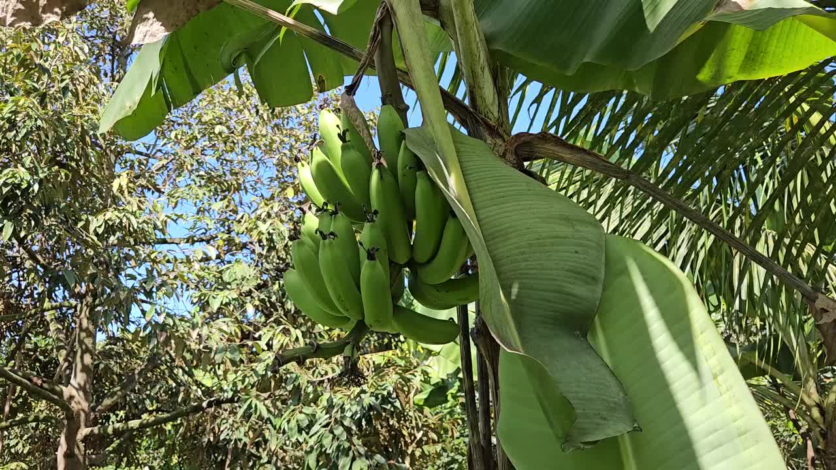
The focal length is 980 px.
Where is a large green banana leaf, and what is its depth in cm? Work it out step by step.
Pixel: (537, 277)
Edges: (454, 130), (614, 433)
Size in pixels = √((614 − 454)² + (433 − 130)²) = 343 px
Real size ≈ 42.5 cm
Depth = focal length × real size ÷ size in pixels = 980 × 42.5 ÷ 343 = 121.4 cm
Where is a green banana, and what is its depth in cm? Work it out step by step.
Pixel: (390, 213)
Edges: (376, 162), (403, 262)
Size in pixels = √((403 − 376)² + (262 − 162)²) = 104 px
Real size ≈ 16.0 cm
Depth = focal length × real size ÷ size in pixels = 980 × 16.0 ÷ 104 = 150.8 cm
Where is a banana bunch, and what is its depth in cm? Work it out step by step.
Pixel: (376, 235)
Edges: (328, 110), (415, 339)
Size in pixels = √((415 − 328)² + (339 − 110)²) = 245 px
Real size ≈ 38.7 cm
Depth = focal length × real size ÷ size in pixels = 980 × 38.7 ÷ 245 = 154.8 cm
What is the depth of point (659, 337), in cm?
117.9
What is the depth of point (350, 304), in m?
1.550
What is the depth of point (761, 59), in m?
1.889
